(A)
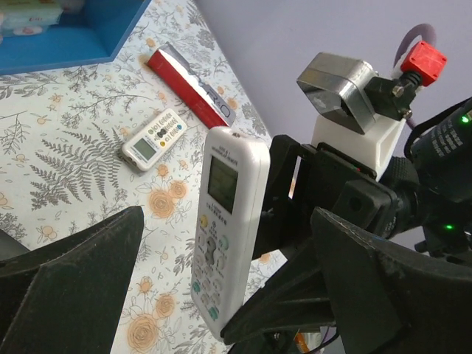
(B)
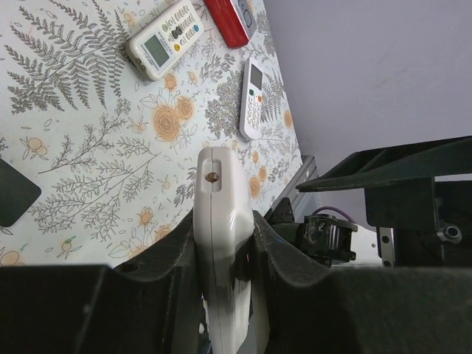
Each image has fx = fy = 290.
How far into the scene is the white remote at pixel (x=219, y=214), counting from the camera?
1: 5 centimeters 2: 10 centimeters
2
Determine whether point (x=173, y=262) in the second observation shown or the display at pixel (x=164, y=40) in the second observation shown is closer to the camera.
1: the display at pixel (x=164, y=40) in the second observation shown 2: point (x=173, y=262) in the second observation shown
2
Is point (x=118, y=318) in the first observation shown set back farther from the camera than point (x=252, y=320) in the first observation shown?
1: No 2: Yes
1
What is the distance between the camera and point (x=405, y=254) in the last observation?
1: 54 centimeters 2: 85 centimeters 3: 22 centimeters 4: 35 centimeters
3
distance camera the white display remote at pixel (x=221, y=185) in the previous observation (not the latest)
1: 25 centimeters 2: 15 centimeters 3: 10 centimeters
2
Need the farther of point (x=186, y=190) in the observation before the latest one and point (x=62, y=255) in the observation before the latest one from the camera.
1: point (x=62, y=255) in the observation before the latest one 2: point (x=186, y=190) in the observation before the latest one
2
